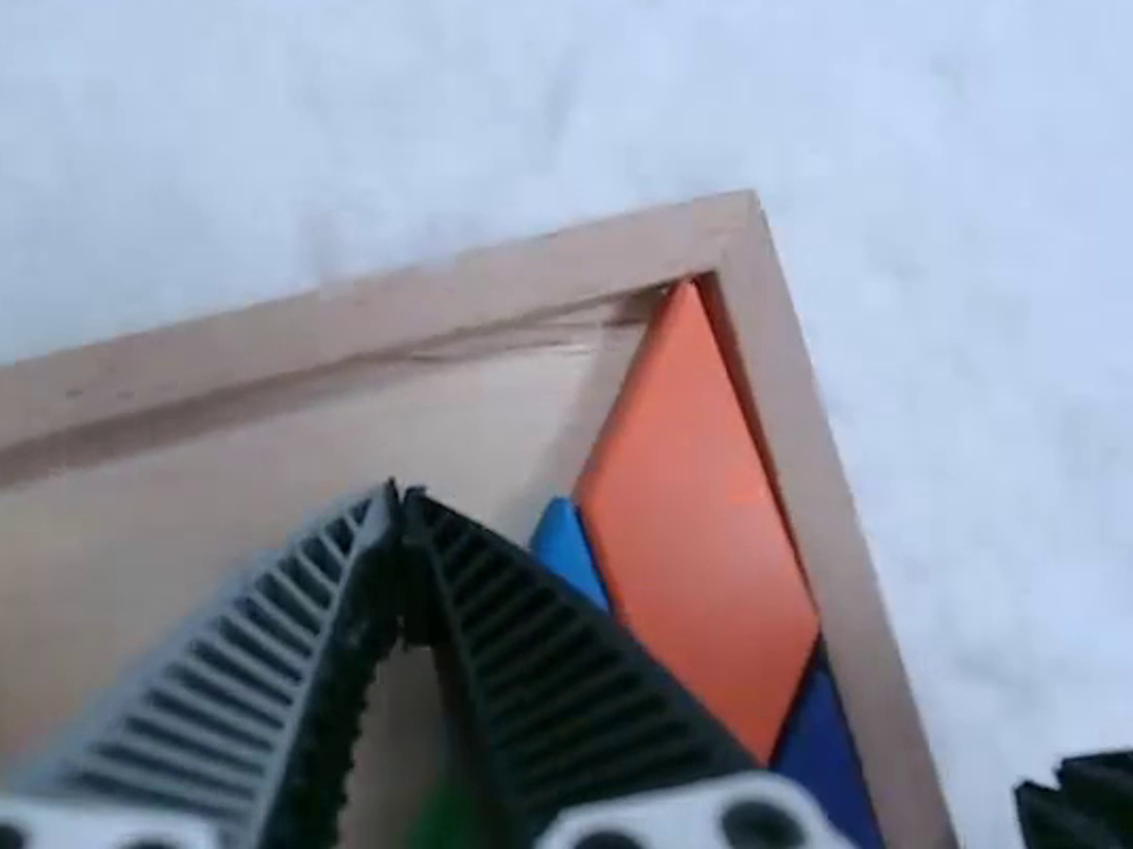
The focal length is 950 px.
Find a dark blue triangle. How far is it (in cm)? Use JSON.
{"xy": [833, 754], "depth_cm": 12.0}
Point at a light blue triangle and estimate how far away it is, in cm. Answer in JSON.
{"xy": [566, 549], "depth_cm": 12.1}
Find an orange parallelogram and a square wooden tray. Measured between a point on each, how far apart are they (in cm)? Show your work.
Orange parallelogram: pixel (699, 515), depth ≈ 12.3 cm
Square wooden tray: pixel (308, 335), depth ≈ 12.5 cm
Gap across the image ≈ 5.6 cm
Depth gap = 12.5 - 12.3 = 0.2 cm
Straight-line distance = sqrt(gap across the image^2 + depth gap^2) = sqrt(5.6^2 + 0.2^2) = 5.6 cm
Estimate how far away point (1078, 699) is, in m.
0.135
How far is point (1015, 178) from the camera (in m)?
0.152
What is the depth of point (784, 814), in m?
0.073
